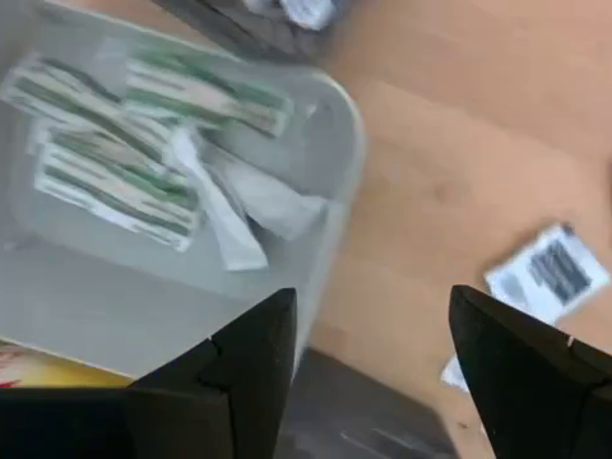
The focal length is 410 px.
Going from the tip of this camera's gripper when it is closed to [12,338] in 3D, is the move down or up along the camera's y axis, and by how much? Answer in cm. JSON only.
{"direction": "down", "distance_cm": 2.9}

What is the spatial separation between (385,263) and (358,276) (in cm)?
1.7

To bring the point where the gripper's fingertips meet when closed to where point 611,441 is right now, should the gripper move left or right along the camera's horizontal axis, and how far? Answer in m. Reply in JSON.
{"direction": "right", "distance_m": 0.021}

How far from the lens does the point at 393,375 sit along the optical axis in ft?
0.826

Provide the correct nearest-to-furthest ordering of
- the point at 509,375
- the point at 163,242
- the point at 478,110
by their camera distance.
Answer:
the point at 509,375 < the point at 478,110 < the point at 163,242

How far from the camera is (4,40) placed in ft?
0.733

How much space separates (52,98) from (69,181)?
1.79 inches

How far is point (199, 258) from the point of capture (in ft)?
0.812

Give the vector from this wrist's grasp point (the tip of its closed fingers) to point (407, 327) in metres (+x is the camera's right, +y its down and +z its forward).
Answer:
(0.043, 0.039, 0.134)

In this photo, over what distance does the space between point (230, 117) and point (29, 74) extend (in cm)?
10.9

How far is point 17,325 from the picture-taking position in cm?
19.5

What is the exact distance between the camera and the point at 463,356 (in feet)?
0.307

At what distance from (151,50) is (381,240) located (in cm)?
16.0

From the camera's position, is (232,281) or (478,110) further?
(232,281)

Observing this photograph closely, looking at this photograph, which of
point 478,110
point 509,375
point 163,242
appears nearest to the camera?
point 509,375

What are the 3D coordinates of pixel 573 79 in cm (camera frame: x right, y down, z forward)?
(13.4, -7.5, 19.7)

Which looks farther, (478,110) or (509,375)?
(478,110)

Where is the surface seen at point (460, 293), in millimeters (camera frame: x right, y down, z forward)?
(37, 16, 97)

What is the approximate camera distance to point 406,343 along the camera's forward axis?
24.5cm

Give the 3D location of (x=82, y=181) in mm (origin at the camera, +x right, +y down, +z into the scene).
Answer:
(-128, -27, 243)

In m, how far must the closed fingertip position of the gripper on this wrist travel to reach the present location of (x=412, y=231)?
0.128

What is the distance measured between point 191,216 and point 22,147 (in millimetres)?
104

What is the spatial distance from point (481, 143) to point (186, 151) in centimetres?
15.8

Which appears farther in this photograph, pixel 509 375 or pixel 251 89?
pixel 251 89

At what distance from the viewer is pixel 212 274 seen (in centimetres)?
24.9

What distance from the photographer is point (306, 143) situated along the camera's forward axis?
21.9 cm

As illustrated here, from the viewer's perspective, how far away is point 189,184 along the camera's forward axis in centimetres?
23.6
